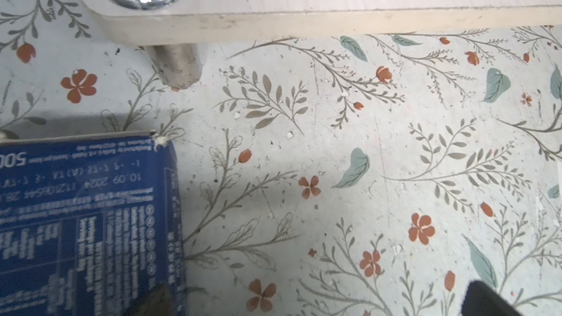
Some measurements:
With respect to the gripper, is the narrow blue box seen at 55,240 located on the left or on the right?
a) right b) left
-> b)
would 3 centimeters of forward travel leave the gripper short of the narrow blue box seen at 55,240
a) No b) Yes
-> a)
